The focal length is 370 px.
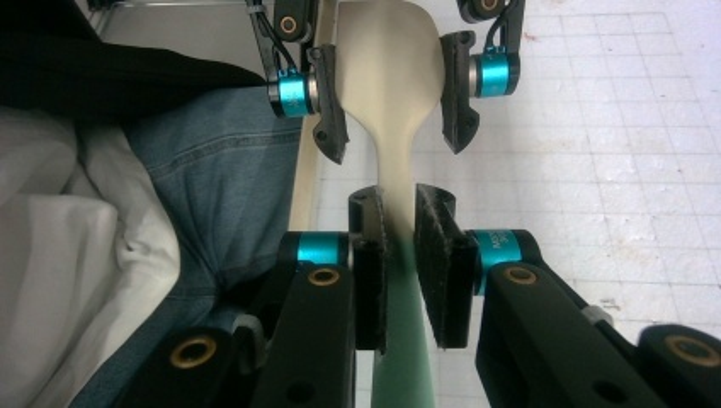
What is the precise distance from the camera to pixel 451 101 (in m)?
0.127

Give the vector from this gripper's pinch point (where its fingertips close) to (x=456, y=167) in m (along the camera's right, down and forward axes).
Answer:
(0.050, -0.029, 0.116)

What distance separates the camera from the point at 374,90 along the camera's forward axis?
119 mm

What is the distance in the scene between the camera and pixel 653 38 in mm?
257

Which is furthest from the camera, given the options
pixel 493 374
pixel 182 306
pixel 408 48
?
pixel 182 306

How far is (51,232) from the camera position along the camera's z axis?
23.0cm

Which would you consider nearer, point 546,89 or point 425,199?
point 425,199

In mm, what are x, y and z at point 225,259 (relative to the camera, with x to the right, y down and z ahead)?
(-130, 54, 353)

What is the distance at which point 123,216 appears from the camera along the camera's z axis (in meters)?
0.283

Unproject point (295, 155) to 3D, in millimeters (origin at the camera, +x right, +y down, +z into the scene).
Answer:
(-61, -44, 341)

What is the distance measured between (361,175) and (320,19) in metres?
0.149

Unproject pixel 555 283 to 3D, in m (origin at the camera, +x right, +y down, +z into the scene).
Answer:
(0.034, 0.014, 0.064)

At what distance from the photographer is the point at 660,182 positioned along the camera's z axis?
0.213 metres

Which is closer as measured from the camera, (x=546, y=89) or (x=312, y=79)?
(x=312, y=79)

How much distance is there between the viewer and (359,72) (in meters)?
0.122

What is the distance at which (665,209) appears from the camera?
20.6 cm

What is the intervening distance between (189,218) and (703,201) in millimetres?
370

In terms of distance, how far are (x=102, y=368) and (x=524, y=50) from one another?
1.206ft

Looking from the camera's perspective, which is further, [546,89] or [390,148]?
[546,89]

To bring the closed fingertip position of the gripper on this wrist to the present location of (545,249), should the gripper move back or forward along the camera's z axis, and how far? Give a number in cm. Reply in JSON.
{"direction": "forward", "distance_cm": 9.1}

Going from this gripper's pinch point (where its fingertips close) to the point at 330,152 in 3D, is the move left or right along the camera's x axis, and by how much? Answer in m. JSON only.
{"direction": "left", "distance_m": 0.020}

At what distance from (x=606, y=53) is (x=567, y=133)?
7.6 cm

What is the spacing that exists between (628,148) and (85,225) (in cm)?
35.1

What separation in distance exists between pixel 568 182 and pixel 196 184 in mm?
292

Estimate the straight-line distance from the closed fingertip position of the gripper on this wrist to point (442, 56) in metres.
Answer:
0.061

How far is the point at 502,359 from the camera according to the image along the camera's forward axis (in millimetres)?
64

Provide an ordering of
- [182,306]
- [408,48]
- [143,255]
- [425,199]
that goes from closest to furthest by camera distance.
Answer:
[425,199] < [408,48] < [143,255] < [182,306]
